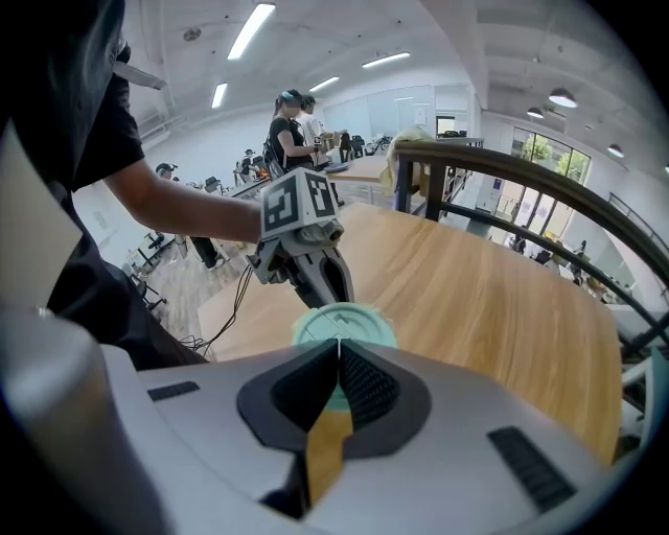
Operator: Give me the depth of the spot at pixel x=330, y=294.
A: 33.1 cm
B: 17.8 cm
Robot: B: 17.8 cm
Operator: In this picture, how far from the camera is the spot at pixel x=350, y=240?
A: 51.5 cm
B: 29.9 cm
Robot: A: 51.5 cm
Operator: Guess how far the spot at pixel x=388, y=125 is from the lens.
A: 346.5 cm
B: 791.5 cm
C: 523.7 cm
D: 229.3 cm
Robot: A: 346.5 cm
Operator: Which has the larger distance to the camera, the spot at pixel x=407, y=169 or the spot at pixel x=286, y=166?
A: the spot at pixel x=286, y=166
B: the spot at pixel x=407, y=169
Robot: A: the spot at pixel x=286, y=166
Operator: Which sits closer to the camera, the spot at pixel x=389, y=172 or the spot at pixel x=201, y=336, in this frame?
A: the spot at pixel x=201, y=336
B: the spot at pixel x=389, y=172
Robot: A: the spot at pixel x=201, y=336
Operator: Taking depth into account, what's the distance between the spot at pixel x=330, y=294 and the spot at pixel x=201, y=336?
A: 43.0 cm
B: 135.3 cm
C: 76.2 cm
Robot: A: 43.0 cm
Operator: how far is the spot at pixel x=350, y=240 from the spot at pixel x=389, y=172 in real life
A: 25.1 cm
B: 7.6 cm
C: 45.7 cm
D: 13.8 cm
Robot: C: 45.7 cm
